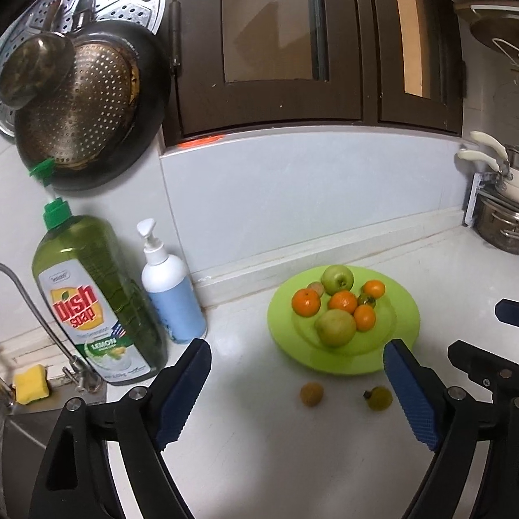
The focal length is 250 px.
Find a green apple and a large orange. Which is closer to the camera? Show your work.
Green apple: pixel (337, 278), depth: about 38.6 cm
Large orange: pixel (344, 300), depth: about 35.1 cm
Comparison: 35.1 < 38.6
Closer to the camera: large orange
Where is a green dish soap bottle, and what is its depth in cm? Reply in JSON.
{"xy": [99, 307], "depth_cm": 20.5}
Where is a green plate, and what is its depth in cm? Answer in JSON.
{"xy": [294, 333], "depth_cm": 34.1}
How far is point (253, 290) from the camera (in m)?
0.432
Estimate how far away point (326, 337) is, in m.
0.307
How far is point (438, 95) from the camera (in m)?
0.478
